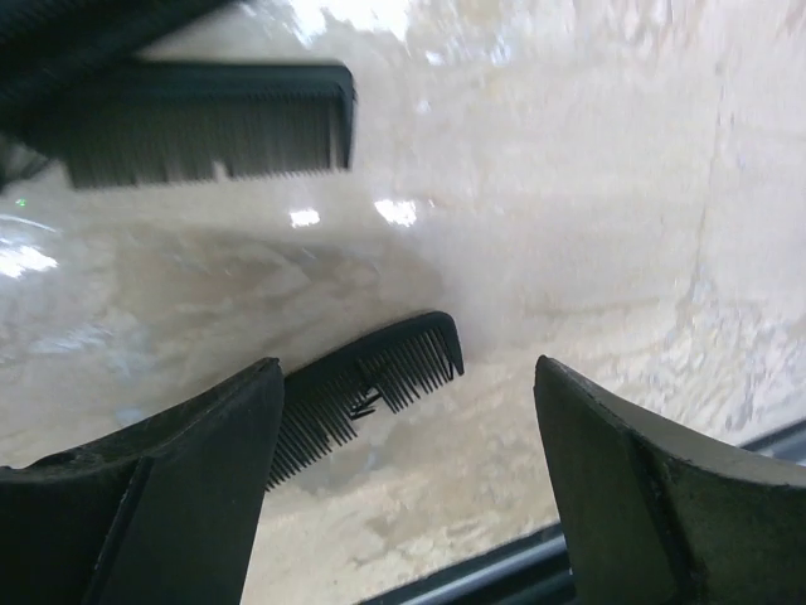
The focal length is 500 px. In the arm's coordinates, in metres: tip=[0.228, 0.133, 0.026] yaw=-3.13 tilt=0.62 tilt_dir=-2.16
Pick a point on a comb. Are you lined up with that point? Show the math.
Comb: at (378, 376)
Where the gripper would land if lowered straight down: (388, 345)
Gap right in the picture ~ -0.003 m
Gap up in the picture ~ -0.012 m
Picture right, in the arm's axes = (cos(yaw), sin(yaw)) = (cos(-3.13), sin(-3.13)) = (-1.000, -0.012)
Picture up, in the arm's axes = (-sin(yaw), cos(yaw)) = (0.012, -1.000)
Move = gap right * picture right + gap up * picture up = -0.003 * (-1.000, -0.012) + (-0.012) * (0.012, -1.000) = (0.003, 0.012) m
Goal = tip + move = (0.228, 0.133) + (0.003, 0.012) = (0.231, 0.145) m
Distance to move = sqrt(0.003**2 + 0.012**2) = 0.012 m
Lined up (within 0.02 m)? 0.012 < 0.02, so yes
